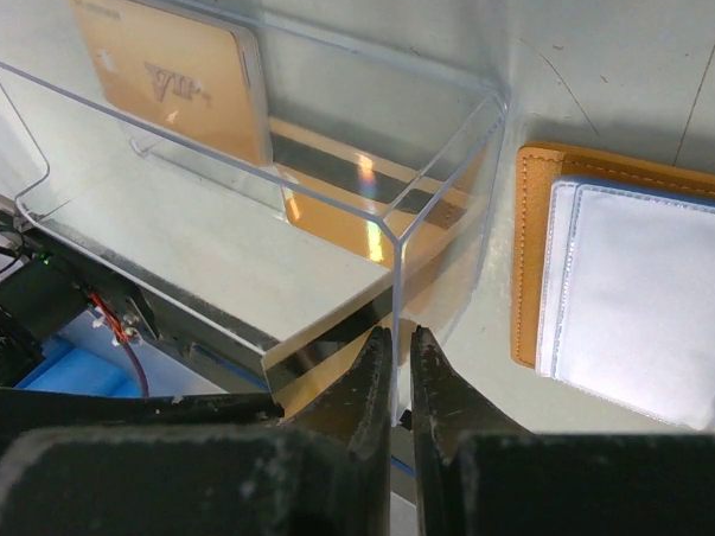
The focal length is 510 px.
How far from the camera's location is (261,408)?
5.61 inches

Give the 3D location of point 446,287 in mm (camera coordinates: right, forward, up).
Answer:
(32, 183, -7)

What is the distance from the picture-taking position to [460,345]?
22.6 cm

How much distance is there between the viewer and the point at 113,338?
0.605m

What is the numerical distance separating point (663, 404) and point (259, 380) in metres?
0.310

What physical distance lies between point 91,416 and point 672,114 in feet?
0.500

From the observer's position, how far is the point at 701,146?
0.115m

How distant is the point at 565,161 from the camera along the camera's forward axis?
13.6 cm

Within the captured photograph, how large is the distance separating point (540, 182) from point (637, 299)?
46 millimetres

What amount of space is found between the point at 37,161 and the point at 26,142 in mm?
16

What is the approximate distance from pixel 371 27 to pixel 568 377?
0.140 metres

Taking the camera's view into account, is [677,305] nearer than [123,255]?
Yes

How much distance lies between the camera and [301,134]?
0.639ft

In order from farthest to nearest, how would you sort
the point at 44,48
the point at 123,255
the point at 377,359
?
the point at 123,255, the point at 44,48, the point at 377,359

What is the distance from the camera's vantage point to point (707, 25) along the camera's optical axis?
100 millimetres

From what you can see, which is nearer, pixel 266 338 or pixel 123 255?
pixel 266 338

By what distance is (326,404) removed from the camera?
8.8 centimetres

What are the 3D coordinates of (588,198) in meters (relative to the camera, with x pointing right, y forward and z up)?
(0.062, 0.132, 0.019)

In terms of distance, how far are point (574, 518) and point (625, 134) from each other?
0.120 meters

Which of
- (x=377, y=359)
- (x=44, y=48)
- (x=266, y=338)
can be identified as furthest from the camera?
(x=266, y=338)

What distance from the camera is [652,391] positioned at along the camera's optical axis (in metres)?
0.165

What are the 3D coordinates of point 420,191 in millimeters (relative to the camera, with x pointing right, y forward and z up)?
(22, 177, 27)
